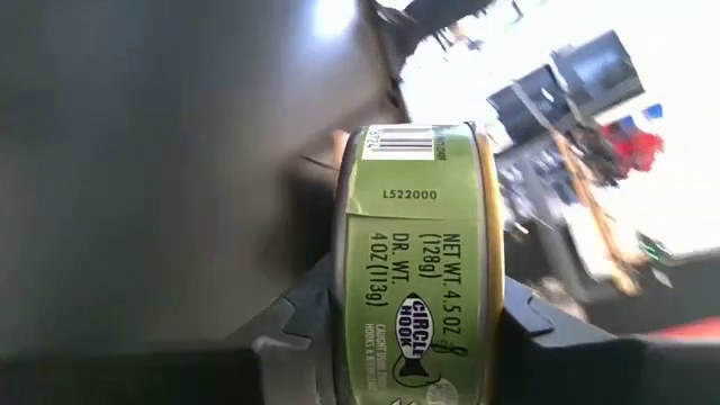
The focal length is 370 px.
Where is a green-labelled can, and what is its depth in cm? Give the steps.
Pixel: (419, 276)
Endpoints: (334, 263), (503, 263)
Apparent size = 503 - 334 = 169 px
Actual size ≈ 3.4 cm
Depth = focal length * actual size / apparent size = 370 * 3.4 / 169 = 7.4 cm
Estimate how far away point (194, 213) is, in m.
0.236
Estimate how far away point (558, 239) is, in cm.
291.5
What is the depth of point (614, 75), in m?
2.863
